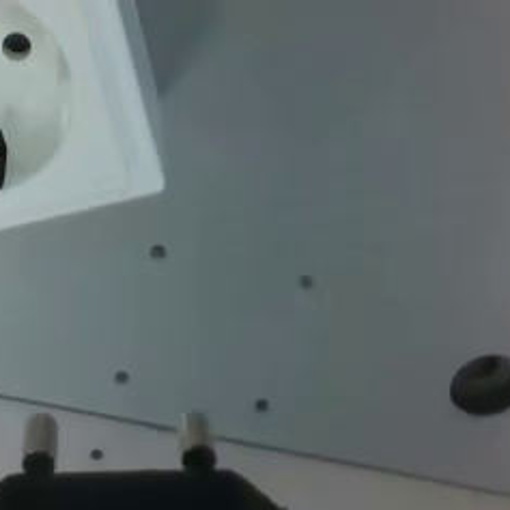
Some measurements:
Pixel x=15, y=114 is 1.3 inches above the work surface.
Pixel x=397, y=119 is 0.0 inches above the work surface.
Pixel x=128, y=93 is 1.9 inches above the work surface.
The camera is 10.1 inches above the work surface.
